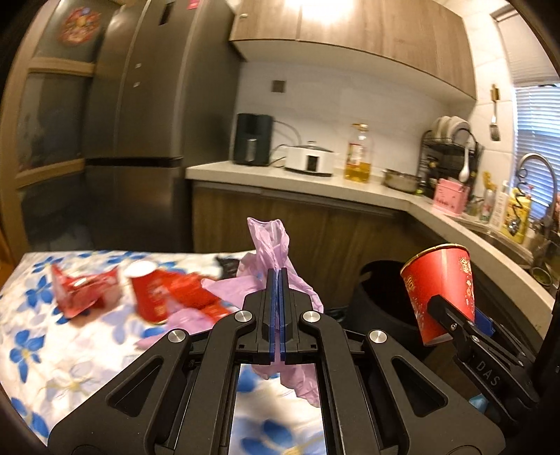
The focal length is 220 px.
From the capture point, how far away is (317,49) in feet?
2.83

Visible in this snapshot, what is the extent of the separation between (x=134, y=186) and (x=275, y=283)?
95.8 centimetres

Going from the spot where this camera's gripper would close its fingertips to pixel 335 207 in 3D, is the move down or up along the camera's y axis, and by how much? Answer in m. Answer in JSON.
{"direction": "up", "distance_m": 0.100}

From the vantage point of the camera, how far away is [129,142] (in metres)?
0.73

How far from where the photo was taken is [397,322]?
0.792 feet

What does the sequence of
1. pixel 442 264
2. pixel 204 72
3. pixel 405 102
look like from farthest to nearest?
pixel 405 102 → pixel 204 72 → pixel 442 264

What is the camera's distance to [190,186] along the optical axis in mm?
920

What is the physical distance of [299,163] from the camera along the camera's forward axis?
104.6 centimetres

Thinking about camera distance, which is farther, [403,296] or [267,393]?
[403,296]

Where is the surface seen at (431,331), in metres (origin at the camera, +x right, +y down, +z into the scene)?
(0.127, 0.089, 0.125)

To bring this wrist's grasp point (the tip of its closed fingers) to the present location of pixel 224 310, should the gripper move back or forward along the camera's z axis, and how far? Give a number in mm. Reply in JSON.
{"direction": "forward", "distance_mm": 160}

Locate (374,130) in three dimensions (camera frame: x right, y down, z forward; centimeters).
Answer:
(64.2, -61.4, 121.6)

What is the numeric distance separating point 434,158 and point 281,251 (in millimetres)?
1469

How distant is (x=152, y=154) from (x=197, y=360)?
898 mm

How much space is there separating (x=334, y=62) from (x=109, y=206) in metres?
1.53

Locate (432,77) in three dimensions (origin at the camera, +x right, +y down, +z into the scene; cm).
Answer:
(88.2, -82.8, 74.9)

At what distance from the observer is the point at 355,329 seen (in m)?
0.31

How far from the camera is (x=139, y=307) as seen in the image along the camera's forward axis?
0.840 feet

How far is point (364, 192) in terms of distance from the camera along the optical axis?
2.632 feet

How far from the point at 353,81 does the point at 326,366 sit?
5.032ft

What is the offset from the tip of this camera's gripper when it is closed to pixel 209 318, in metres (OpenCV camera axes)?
(-0.098, 0.102, 0.144)

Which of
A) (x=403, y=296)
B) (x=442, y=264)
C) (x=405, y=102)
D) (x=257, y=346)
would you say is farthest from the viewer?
(x=405, y=102)

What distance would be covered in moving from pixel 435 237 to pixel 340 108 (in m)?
1.01

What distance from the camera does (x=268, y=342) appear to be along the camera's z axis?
71 mm

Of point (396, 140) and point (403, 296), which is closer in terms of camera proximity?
point (403, 296)

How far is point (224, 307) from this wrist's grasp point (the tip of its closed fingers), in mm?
208

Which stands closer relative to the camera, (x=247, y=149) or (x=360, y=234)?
(x=360, y=234)
